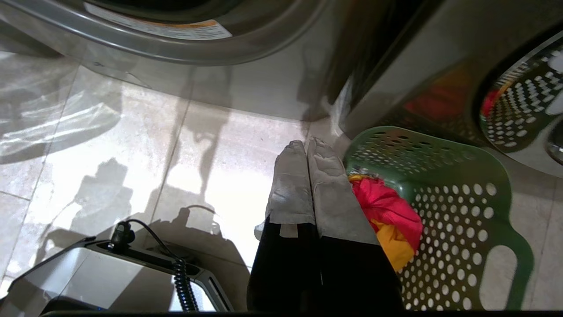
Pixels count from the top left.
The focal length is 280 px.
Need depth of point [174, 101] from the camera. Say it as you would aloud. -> Seventy-six centimetres
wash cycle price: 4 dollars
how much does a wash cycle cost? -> 4 dollars
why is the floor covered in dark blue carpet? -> It isn't carpet, the floor is light-coloured tile.
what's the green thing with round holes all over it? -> a plastic laundry basket
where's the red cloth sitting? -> It's inside the green basket.
